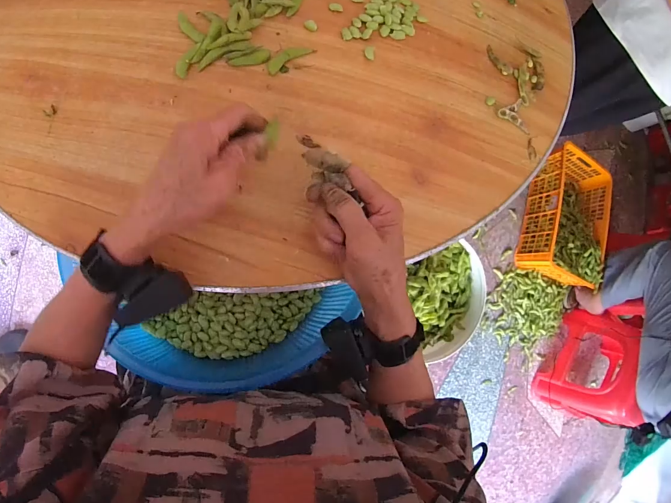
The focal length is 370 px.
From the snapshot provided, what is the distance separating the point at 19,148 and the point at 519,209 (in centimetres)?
144.2

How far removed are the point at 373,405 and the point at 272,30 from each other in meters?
0.440

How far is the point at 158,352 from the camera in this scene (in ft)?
1.326

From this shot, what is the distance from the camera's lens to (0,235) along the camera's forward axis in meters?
0.906

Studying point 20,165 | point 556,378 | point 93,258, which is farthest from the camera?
point 556,378

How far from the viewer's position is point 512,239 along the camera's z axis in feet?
4.159

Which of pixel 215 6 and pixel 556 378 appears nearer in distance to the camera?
pixel 215 6

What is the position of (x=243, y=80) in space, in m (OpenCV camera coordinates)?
(-0.092, -0.182, 0.353)

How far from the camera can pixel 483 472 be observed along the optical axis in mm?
1253

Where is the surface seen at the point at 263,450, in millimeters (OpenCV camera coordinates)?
(-52, 170, 275)

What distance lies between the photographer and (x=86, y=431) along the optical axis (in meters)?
0.255

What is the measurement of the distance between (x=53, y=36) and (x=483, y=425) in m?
1.663

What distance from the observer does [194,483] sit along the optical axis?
0.732 ft

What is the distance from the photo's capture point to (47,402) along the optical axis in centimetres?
23.1

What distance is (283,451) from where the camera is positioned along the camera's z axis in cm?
27.7

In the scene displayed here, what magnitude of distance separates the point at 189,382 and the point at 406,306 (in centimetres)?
23.7

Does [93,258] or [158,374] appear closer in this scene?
[93,258]

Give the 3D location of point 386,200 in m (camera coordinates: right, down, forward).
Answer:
(0.044, -0.042, 0.309)

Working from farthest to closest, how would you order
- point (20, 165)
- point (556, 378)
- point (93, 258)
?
point (556, 378) > point (20, 165) > point (93, 258)

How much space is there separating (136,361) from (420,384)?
316mm

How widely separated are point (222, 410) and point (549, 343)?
143.1 cm

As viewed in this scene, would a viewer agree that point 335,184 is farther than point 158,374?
No

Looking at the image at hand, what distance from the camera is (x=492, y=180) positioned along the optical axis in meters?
0.406
